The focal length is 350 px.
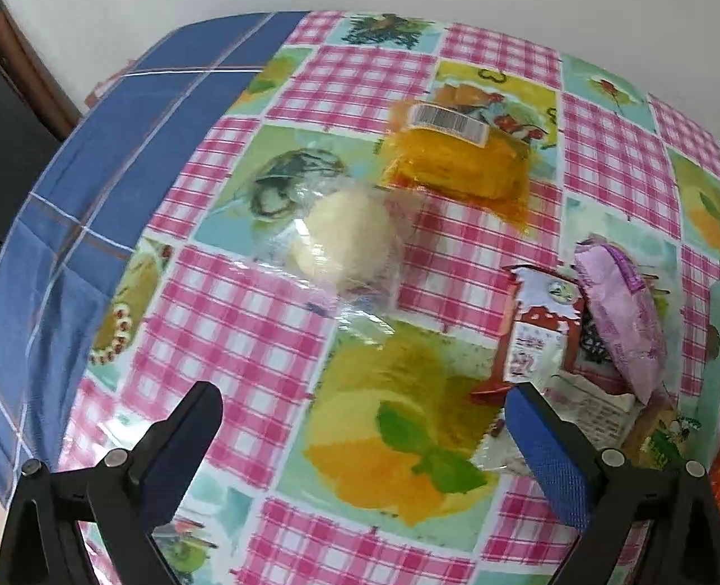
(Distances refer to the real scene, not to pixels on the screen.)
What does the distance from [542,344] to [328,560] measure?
0.530 feet

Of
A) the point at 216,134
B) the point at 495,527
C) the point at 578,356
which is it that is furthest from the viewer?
the point at 216,134

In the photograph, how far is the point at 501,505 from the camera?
0.15m

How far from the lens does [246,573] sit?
143 millimetres

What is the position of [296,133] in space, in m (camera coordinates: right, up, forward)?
(-0.050, 0.125, 0.248)

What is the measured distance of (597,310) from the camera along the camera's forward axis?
0.524 feet

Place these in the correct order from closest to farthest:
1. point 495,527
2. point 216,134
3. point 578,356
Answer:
1. point 495,527
2. point 578,356
3. point 216,134

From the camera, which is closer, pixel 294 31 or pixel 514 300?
pixel 514 300

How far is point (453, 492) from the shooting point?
155 mm

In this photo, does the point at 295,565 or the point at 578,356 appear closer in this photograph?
the point at 295,565

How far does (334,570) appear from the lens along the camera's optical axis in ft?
0.47

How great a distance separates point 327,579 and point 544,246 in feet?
0.79

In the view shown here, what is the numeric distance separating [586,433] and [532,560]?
0.294ft

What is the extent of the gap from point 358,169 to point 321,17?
0.837 feet

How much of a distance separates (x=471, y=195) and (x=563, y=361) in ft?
0.38

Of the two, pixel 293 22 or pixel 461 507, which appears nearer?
pixel 461 507

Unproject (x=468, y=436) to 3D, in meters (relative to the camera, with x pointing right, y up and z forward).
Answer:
(0.057, -0.077, 0.166)

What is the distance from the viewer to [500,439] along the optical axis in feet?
0.45

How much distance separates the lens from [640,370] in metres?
0.13

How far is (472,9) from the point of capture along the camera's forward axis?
0.27 m

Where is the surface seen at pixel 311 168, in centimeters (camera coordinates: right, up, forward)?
(-3.5, 8.9, 23.5)

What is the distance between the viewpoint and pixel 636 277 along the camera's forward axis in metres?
0.14
